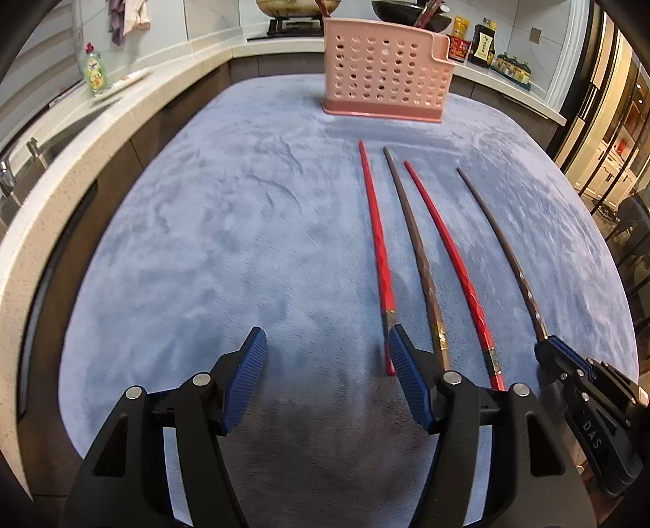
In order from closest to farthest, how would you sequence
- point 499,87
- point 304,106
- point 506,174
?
1. point 506,174
2. point 304,106
3. point 499,87

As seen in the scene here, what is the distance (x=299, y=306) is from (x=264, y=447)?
0.090 metres

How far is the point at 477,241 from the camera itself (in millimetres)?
187

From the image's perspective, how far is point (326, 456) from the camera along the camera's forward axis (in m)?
0.106

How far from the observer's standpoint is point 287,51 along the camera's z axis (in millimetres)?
526

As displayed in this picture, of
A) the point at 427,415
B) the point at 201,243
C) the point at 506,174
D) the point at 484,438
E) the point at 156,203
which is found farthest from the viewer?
the point at 506,174

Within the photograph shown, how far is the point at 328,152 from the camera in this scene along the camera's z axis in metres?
0.246

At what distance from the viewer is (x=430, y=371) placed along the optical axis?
80 millimetres

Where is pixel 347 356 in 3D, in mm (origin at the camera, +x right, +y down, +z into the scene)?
(13, 54, 139)

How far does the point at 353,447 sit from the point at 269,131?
323 mm

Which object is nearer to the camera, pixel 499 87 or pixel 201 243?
pixel 201 243

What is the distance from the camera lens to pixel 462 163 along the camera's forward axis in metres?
0.252

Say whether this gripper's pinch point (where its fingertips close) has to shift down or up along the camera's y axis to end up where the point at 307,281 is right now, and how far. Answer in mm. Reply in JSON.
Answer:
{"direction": "up", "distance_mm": 23}

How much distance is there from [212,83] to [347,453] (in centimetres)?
72.9

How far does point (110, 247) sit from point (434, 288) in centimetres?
28.7

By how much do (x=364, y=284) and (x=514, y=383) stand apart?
0.436 feet

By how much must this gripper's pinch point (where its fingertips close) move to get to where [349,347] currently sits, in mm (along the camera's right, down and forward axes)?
(14, 14, 11)

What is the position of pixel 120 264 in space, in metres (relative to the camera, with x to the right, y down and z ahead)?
(-0.182, 0.001, 0.166)

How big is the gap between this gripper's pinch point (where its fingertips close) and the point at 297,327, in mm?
24

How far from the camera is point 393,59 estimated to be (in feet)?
0.756

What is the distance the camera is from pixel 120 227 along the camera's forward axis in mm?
190

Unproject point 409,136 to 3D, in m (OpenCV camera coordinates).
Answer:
(0.106, -0.162, 0.277)

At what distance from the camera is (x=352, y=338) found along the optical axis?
14.5 centimetres

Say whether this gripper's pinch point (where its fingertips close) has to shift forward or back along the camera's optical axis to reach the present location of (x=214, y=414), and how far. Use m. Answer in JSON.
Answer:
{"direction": "back", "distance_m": 0.069}

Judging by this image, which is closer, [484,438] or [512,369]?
[484,438]

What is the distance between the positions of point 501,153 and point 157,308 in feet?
1.493

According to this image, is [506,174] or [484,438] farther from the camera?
[506,174]
